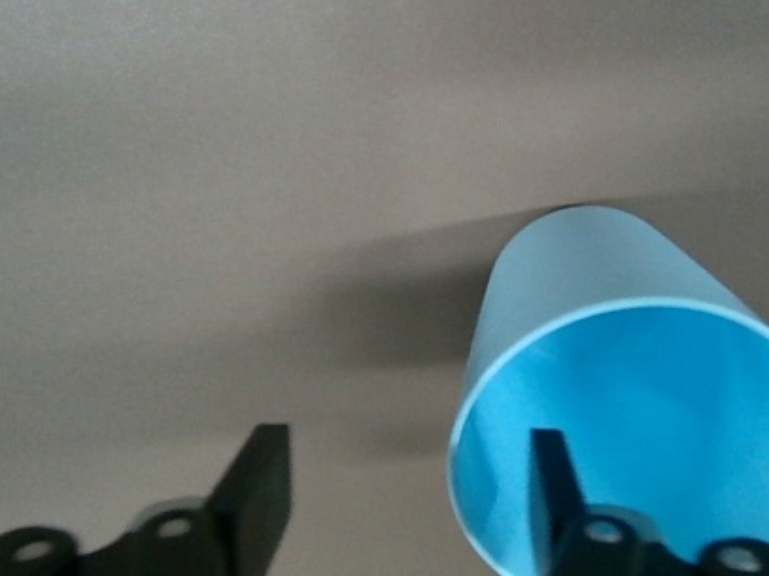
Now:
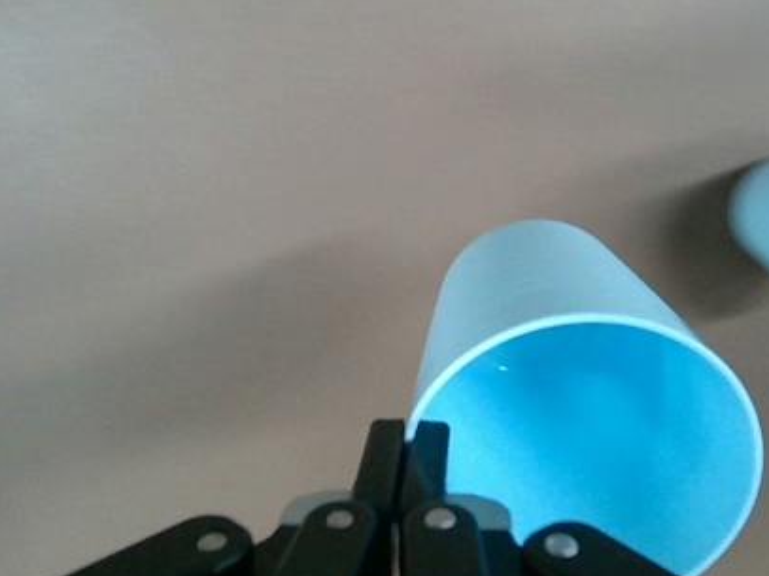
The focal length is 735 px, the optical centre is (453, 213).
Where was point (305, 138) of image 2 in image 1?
out of view
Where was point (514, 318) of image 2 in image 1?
moved
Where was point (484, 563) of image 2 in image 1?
on the gripper
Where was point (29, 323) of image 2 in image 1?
[532, 170]
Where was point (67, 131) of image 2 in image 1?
out of view
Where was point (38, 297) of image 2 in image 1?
[559, 126]
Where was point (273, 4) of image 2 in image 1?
out of view
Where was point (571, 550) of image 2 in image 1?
on the gripper
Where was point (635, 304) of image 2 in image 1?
moved
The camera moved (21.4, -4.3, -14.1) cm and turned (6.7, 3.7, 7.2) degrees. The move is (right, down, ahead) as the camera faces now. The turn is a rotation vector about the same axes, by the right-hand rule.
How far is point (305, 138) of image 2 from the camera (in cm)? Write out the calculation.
Match in image 1: out of view, so can't triangulate
Depth ≈ 34.8 cm
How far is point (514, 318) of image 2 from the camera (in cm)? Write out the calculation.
Match in image 1: it moved, so can't triangulate
Depth ≈ 15.1 cm
